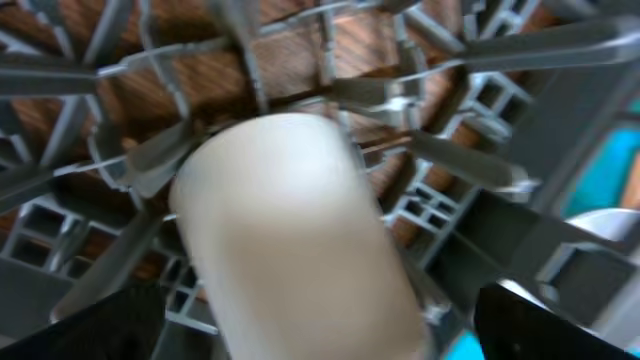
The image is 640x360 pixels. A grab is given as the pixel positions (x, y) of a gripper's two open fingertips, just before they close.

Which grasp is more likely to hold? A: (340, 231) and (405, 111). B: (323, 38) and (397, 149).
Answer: B

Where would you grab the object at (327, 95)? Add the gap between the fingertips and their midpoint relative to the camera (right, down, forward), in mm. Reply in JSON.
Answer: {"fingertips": [[338, 132], [402, 78]], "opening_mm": 34, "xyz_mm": [20, -31, 131]}

